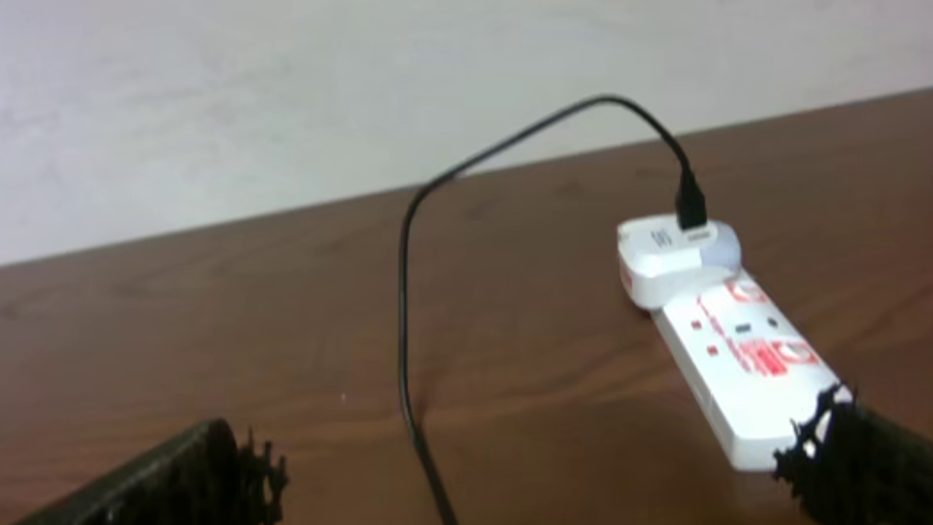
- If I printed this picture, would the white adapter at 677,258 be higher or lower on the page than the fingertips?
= higher
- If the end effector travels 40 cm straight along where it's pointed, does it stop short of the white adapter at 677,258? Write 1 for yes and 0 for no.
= 0
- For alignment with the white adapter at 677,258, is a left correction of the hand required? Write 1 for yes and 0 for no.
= 0
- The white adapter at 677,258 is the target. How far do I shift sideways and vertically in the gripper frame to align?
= 9.2 cm right; 7.1 cm down
